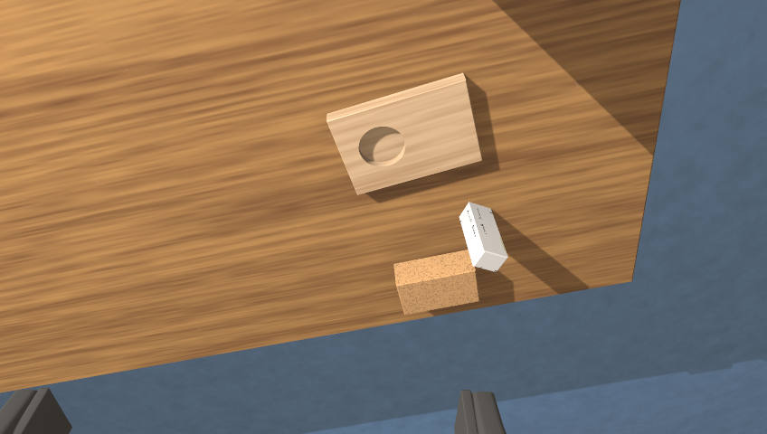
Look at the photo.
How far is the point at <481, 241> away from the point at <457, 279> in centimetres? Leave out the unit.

7.0

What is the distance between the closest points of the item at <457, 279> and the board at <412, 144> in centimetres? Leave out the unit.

9.4

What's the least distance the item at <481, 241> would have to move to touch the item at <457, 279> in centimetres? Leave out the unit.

3.1

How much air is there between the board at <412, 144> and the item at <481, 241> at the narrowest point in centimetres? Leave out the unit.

4.5

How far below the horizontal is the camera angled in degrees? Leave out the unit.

50

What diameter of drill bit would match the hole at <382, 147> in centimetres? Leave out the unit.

3.5

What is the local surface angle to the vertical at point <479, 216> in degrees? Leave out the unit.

0

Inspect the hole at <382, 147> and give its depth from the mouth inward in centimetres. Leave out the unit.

0.7

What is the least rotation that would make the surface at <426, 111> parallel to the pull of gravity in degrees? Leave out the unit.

90

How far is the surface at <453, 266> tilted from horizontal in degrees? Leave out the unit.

90

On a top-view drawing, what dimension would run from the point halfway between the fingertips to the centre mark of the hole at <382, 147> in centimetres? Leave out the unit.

10.6

